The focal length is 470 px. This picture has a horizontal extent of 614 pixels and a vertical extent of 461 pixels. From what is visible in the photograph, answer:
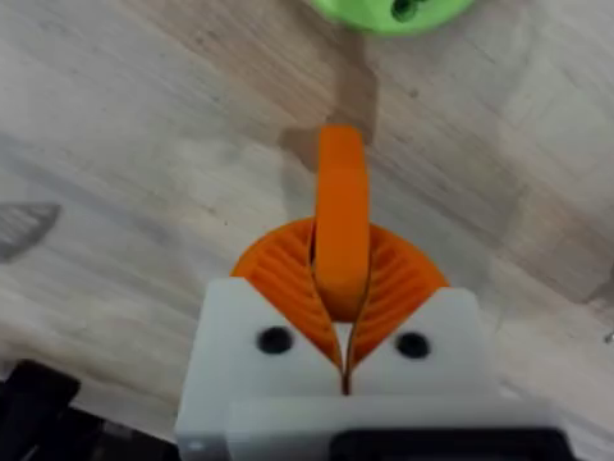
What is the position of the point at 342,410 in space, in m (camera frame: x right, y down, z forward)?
(0.008, 0.042, 0.109)

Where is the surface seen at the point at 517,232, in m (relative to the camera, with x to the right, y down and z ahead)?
(0.122, 0.001, 0.265)

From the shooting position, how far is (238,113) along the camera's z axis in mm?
230

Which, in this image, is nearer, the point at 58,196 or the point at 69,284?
the point at 58,196

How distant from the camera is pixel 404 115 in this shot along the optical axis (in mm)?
226

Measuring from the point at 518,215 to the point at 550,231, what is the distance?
24mm

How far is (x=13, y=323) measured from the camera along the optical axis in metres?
0.328

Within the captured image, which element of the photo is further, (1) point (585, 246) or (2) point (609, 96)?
(1) point (585, 246)

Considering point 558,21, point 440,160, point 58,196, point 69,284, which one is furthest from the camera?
point 69,284

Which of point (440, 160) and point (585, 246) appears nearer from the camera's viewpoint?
point (440, 160)

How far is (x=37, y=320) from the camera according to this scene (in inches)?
12.83

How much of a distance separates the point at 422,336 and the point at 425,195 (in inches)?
4.86

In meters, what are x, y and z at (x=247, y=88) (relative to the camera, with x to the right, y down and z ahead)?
(-0.028, -0.067, 0.222)

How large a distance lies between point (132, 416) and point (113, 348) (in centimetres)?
8.2

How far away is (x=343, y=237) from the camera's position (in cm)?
17.6

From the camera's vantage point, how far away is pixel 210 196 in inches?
10.25

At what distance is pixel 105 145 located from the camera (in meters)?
0.245

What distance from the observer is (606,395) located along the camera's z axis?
13.76 inches

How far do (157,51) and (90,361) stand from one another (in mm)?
239

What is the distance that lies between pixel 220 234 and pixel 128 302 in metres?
0.087

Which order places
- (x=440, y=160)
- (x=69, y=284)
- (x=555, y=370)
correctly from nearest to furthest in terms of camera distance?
(x=440, y=160)
(x=69, y=284)
(x=555, y=370)

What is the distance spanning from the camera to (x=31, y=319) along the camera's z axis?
12.80 inches
